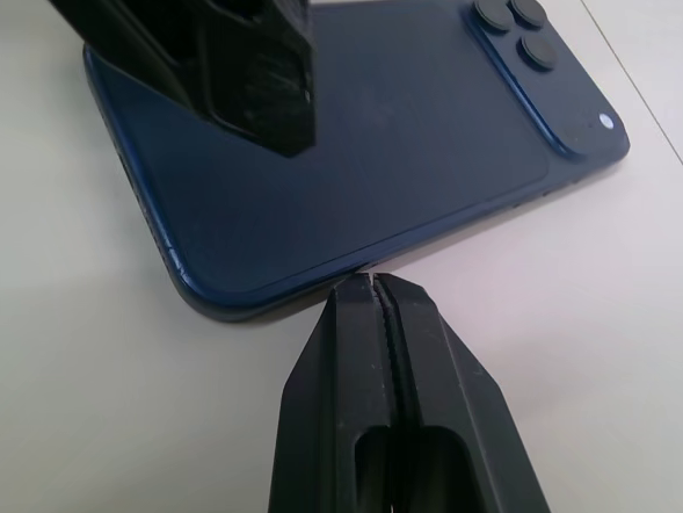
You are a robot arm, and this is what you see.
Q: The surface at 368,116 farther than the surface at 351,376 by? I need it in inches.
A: How much farther the surface at 368,116 is than the surface at 351,376 from the camera: 2.3 inches.
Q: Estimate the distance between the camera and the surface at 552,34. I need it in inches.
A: The distance from the camera to the surface at 552,34 is 6.6 inches.
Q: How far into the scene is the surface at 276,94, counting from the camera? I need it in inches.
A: The surface at 276,94 is at a depth of 2.8 inches.
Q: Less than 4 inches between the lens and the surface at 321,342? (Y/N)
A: Y
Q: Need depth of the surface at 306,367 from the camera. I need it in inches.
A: The camera is separated from the surface at 306,367 by 2.6 inches.
